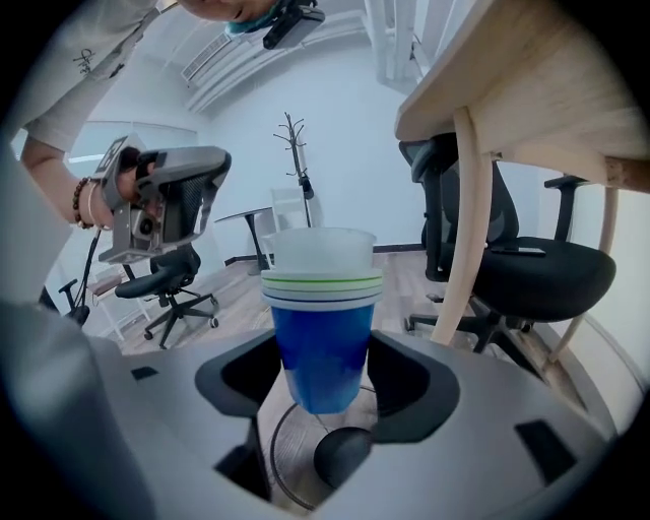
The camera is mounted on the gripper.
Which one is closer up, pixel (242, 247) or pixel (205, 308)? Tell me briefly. Pixel (205, 308), I think.
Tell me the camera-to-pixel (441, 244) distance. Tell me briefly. I'd say 0.34 m.
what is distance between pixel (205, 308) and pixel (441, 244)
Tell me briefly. It's about 1.60 m.
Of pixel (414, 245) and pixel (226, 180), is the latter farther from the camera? yes
